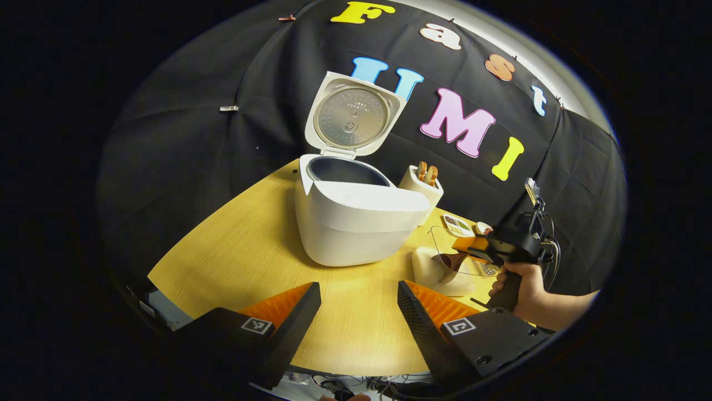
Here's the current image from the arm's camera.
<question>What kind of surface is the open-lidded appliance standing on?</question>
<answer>A light wooden table</answer>
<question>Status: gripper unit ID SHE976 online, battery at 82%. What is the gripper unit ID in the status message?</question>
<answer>The gripper unit ID is SHE976.</answer>
<question>Need depth of the white rice cooker at 356,223 from the camera. Give it in cm.</question>
<answer>25.5 centimetres</answer>
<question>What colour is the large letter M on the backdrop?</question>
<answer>The letter M is pink-purple.</answer>
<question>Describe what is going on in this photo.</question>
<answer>A white appliance with its lid open stands on a table, with the black jaws of a gripper in the foreground. On the right, a person's hand holds another black and orange device near some smaller items. Colourful letters decorate the dark backdrop.</answer>
